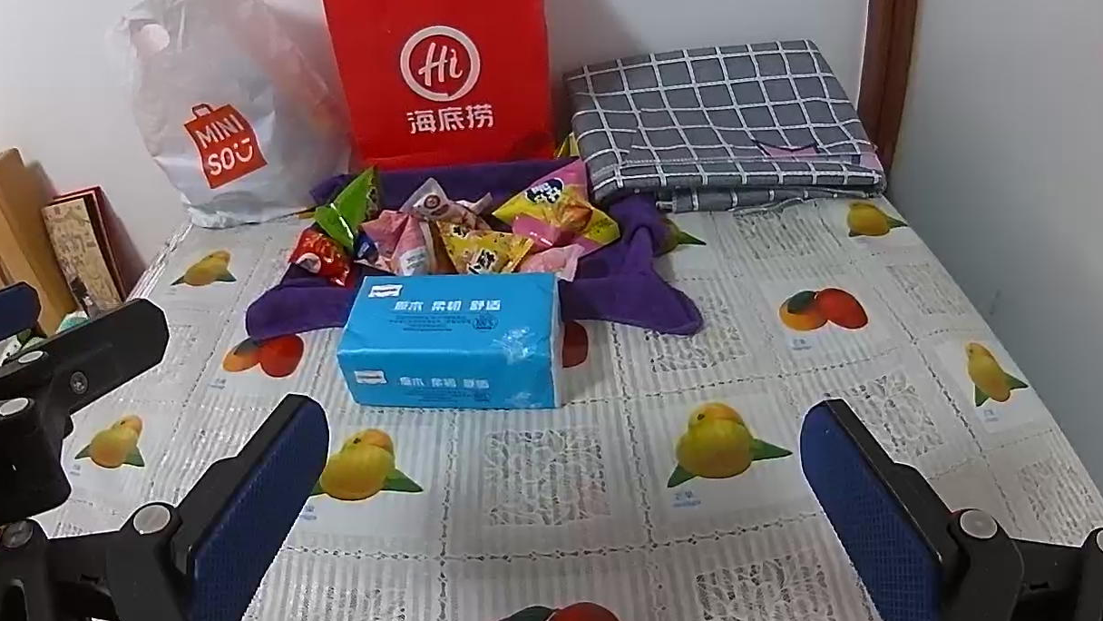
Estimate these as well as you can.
Which item needs a wide doorway for the arm to carry it through, the grey checked cloth seen at 733,123 or the blue tissue pack? Answer: the grey checked cloth
If the right half of the photo were blacked out, could you still see the grey checked cloth seen at 733,123? Answer: no
If only the right half of the picture were blacked out, would the white Miniso plastic bag seen at 234,112 be mostly blacked out too? Answer: no
Would the blue tissue pack overhang the gripper more than the grey checked cloth seen at 733,123 does? Answer: no
